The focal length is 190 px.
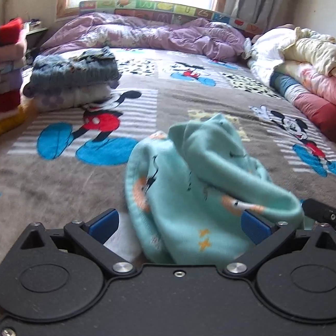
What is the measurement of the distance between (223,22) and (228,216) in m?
1.858

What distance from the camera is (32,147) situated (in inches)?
12.11

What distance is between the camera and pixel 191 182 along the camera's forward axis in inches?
8.36

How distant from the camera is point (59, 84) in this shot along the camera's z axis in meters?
0.369

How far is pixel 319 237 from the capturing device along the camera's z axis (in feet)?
0.218

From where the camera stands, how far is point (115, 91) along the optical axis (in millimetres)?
525

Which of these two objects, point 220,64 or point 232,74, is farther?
point 220,64

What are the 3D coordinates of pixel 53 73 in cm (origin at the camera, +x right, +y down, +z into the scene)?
(-26.8, -21.5, 34.8)

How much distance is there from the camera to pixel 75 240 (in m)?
0.076

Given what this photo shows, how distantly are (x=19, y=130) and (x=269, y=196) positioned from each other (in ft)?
1.589

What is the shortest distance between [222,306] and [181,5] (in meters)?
1.878

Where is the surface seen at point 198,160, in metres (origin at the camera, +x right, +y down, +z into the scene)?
(0.032, -0.007, 0.197)

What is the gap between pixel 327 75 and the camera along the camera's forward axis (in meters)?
0.524

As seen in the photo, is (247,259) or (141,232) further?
(141,232)

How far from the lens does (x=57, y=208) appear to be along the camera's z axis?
0.230m

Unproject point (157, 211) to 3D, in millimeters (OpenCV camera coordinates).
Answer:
(-12, 47, 205)

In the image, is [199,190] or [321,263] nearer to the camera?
[321,263]

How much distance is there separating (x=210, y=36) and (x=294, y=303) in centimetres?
166.9

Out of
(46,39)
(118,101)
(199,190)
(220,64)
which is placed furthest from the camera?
(46,39)

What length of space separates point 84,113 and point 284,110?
707 millimetres

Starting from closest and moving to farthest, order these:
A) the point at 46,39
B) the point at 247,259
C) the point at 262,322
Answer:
the point at 262,322 → the point at 247,259 → the point at 46,39

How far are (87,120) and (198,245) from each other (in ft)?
1.169

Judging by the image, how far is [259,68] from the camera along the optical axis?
964 millimetres
